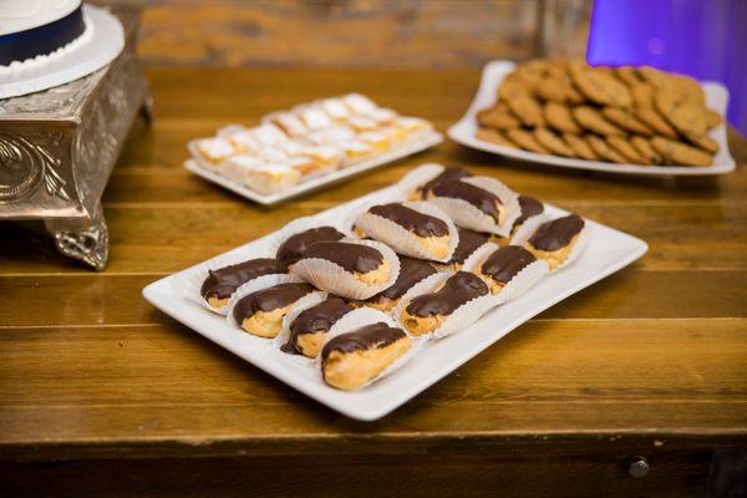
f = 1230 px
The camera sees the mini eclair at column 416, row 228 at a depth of 104.2 centimetres.
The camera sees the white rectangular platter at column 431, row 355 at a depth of 95.3 centimetres.
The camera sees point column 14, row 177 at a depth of 108.0 centimetres.
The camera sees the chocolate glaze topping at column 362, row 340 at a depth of 91.3 centimetres.
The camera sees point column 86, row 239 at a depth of 111.6 centimetres.
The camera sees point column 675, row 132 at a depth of 133.7 centimetres.
